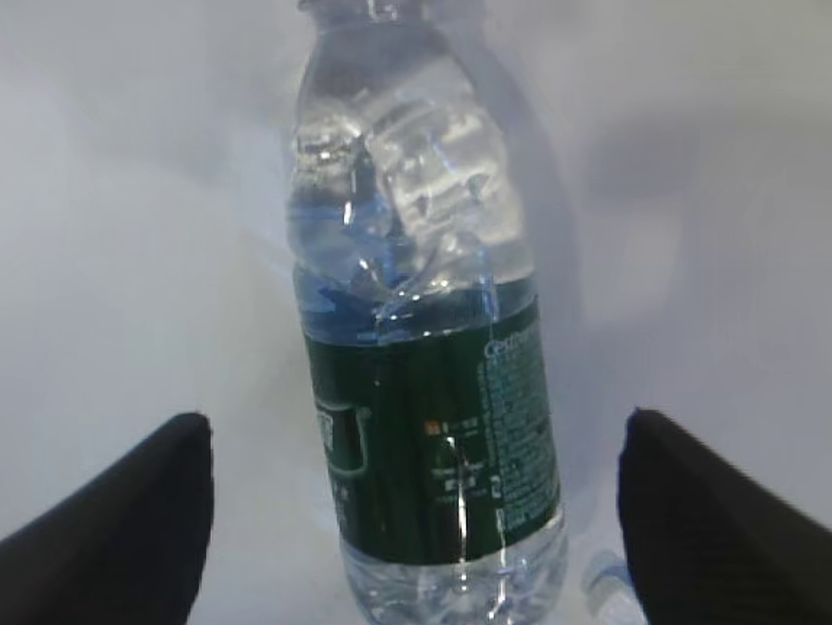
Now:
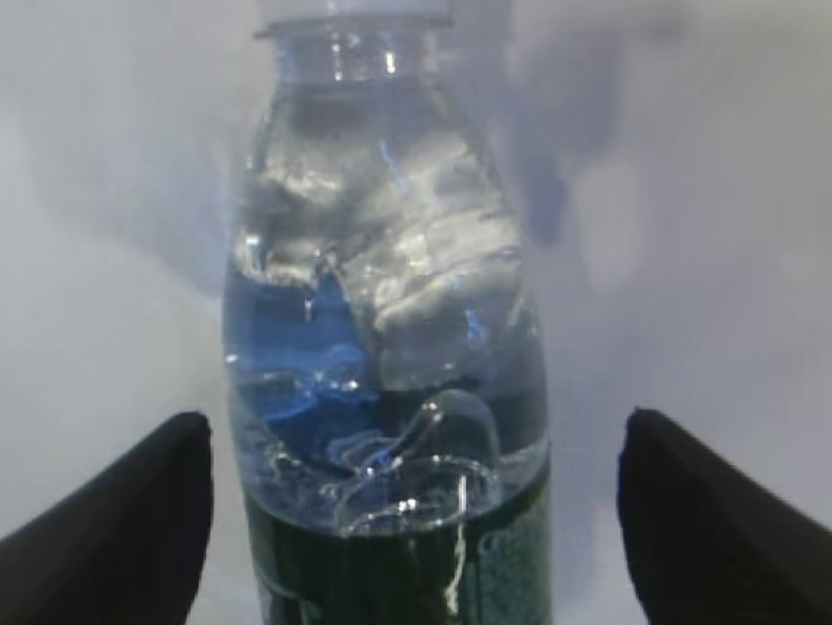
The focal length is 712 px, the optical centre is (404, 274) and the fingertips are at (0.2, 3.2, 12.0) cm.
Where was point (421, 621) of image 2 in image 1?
[446, 410]
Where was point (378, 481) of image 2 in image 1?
[406, 301]
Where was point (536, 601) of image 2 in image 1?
[534, 407]
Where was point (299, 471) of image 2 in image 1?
[348, 299]
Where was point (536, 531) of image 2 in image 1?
[529, 352]
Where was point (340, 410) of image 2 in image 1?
[375, 251]
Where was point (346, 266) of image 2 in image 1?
[374, 143]
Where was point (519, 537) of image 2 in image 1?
[515, 349]
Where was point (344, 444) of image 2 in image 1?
[380, 274]
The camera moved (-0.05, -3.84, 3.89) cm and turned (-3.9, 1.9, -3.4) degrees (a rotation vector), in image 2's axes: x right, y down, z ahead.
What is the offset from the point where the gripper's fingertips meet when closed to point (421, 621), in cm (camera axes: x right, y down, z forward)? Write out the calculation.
Same point in image 1: (446, 410)
Lens distortion: small
Without the rotation = (446, 410) rotated by (3.9, -1.9, 3.4) degrees = (415, 362)
Shift in y = 362 - 621 = -259 px
Pixels from centre = 362 - 274 = 88 px
Depth = (focal length · move down - pixels from centre · move ahead) / shift = (712 · (-3.84) - 88 · 3.89) / (-259) = (-2734.08 - 342.32) / (-259) = -3076.4 / (-259) = 11.9 cm
Right of the camera = (x - centre x) · depth / focal length = (421 - 404) · 11.9 / 712 = 0.3 cm
Down from the camera = (y - centre y) · depth / focal length = (621 - 274) · 11.9 / 712 = 5.8 cm
From the fingertips = (right, down, depth) - fingertips = (0.3, 5.8, 11.9) - (0.2, 3.2, 12.0) = (0.1, 2.6, -0.1) cm
If I closed now, would that point be between the fingertips? no
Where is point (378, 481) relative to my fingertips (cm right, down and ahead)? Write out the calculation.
Same point in image 1: (406, 301)
Lens distortion: small
Without the rotation = (406, 301) rotated by (3.9, -1.9, 3.4) degrees = (382, 252)
Shift in y = 252 - 481 = -229 px
Pixels from centre = 252 - 274 = -22 px
Depth = (focal length · move down - pixels from centre · move ahead) / shift = (712 · (-3.84) - (-22) · 3.89) / (-229) = (-2734.08 - (-85.58)) / (-229) = -2648.5 / (-229) = 11.6 cm
Right of the camera = (x - centre x) · depth / focal length = (378 - 404) · 11.6 / 712 = -0.4 cm
Down from the camera = (y - centre y) · depth / focal length = (481 - 274) · 11.6 / 712 = 3.4 cm
From the fingertips = (right, down, depth) - fingertips = (-0.4, 3.4, 11.6) - (0.2, 3.2, 12.0) = (-0.6, 0.2, -0.4) cm
If I closed now, would that point be between the fingertips? yes
